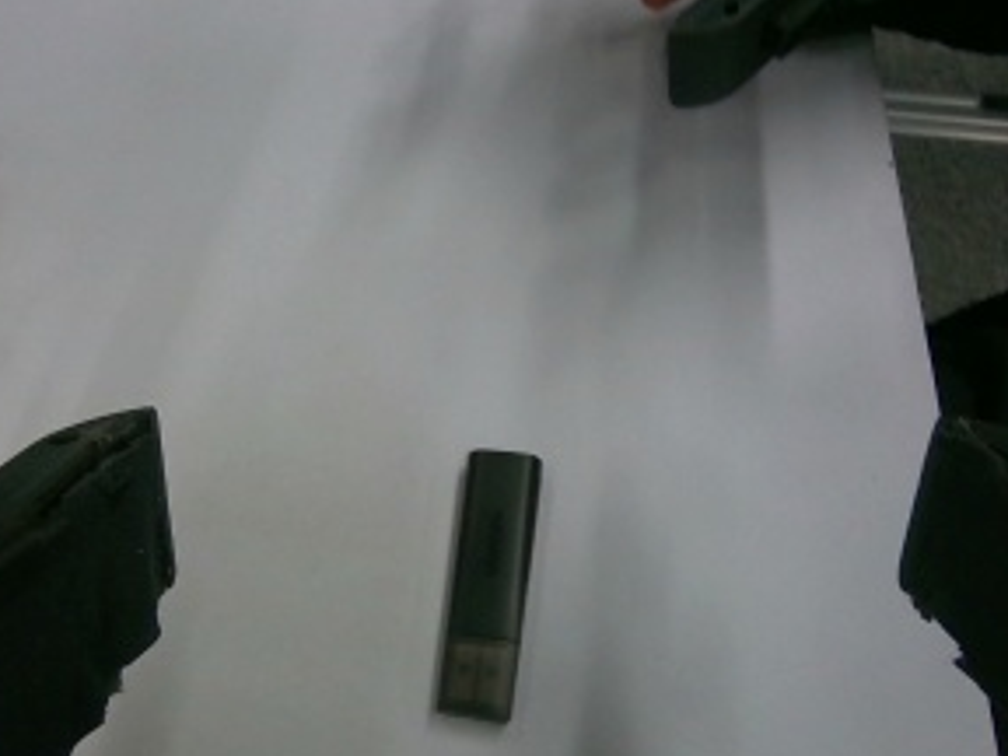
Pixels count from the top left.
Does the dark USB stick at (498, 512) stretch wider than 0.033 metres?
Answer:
No.
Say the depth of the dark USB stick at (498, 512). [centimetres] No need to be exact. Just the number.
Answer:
18
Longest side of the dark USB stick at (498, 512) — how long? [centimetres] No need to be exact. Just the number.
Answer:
6
